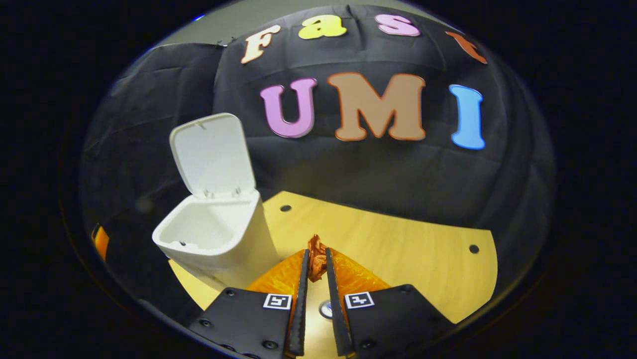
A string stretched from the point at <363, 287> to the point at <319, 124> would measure 0.691 meters.
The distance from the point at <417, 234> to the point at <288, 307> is 0.654 meters.
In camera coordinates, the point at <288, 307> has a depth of 0.060 meters.
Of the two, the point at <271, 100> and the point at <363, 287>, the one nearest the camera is the point at <363, 287>.
